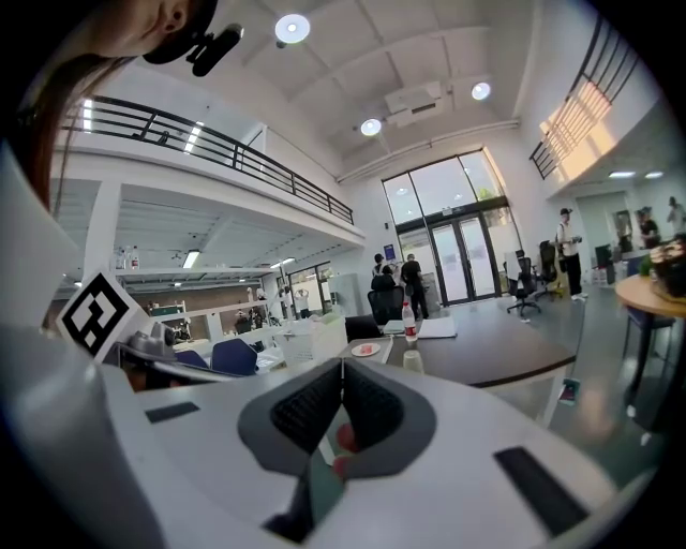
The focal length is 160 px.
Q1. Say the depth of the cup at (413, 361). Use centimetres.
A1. approximately 50.2 cm

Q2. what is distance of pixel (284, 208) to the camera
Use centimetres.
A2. approximately 238.5 cm

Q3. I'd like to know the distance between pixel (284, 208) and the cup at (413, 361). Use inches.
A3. approximately 104.0 in

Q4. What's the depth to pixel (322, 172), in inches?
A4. approximately 166.4 in

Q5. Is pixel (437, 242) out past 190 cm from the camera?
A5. yes

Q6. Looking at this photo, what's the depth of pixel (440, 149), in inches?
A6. approximately 145.0 in

